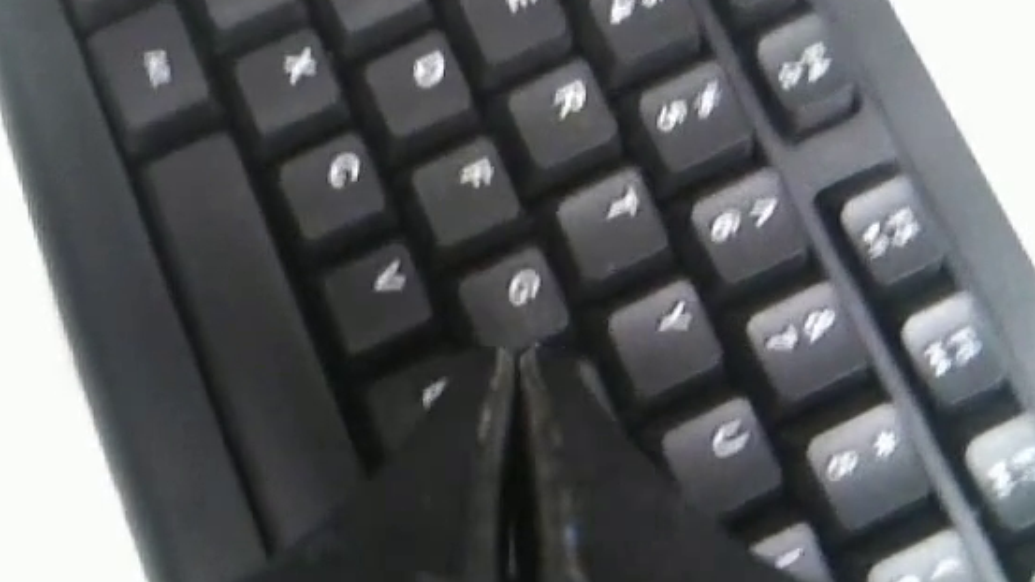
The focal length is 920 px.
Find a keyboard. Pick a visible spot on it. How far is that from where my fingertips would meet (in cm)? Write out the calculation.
Where the fingertips would meet: at (515, 462), depth ~ 12.0 cm
Keyboard: at (375, 73), depth ~ 14.9 cm
Forward = object depth - fingertip depth = 14.9 - 12.0 = 2.9 cm
Right of the fingertips ~ -2.2 cm
Down from the fingertips ~ -5.5 cm
Total distance = sqrt(forward**2 + right**2 + down**2) = sqrt(2.9**2 + (-2.2)**2 + (-5.5)**2) = 6.6 cm
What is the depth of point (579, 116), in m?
0.147
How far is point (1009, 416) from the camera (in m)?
0.137
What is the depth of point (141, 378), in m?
0.146
